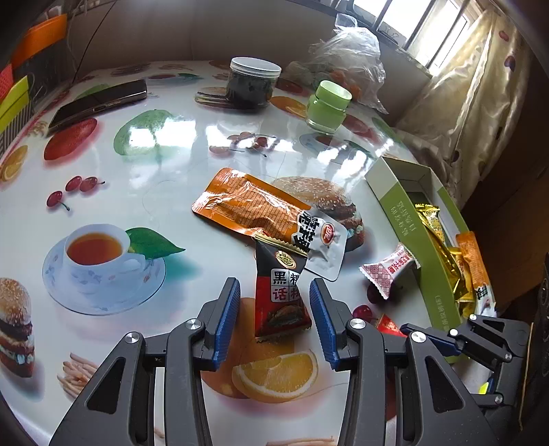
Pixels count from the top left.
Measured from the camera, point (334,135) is 27.4 centimeters away.
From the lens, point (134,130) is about 17.4 centimeters away.
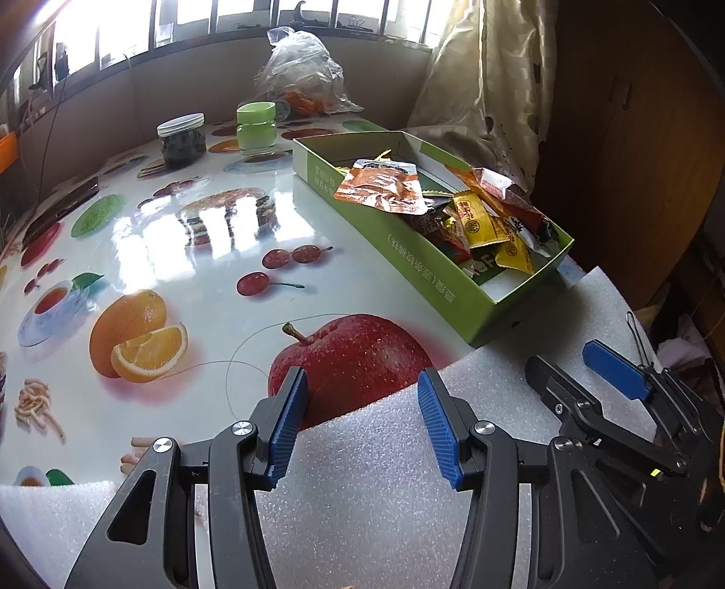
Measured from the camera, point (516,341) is 14.9 centimeters away.
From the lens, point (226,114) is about 45.0 centimeters away.
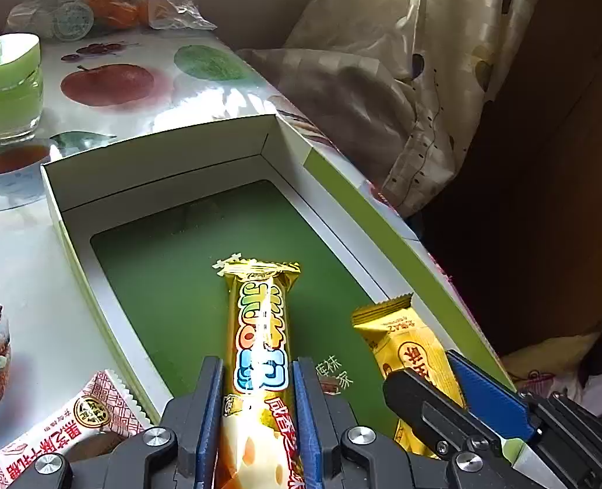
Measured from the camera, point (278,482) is 8.5 centimeters away.
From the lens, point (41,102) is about 18.7 centimeters away.
